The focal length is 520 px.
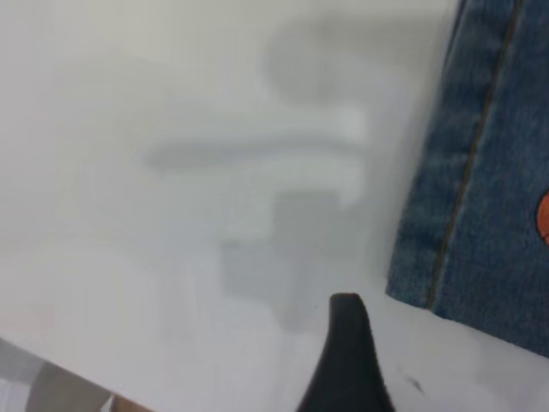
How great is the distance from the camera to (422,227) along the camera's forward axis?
18.8 cm

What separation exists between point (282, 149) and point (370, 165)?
0.031 metres

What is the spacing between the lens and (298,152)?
0.604 ft

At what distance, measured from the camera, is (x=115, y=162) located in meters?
0.185

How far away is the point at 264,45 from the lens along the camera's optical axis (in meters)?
0.179

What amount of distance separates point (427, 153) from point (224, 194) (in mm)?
73

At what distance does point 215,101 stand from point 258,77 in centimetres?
1.7

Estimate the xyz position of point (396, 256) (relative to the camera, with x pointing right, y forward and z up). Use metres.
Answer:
(0.042, 0.190, -0.016)

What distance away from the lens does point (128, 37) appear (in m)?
0.179

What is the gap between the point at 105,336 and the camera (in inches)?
7.64

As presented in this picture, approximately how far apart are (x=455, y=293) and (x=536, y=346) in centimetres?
3.6

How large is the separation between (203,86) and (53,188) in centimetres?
6.4

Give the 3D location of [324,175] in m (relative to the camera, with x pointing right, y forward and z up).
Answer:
(0.016, 0.185, 0.013)

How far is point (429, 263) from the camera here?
0.622ft

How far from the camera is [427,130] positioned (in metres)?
0.183

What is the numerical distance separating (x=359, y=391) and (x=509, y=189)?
4.89 inches

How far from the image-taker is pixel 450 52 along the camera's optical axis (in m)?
0.179

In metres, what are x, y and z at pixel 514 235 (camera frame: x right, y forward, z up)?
(0.083, 0.187, -0.008)
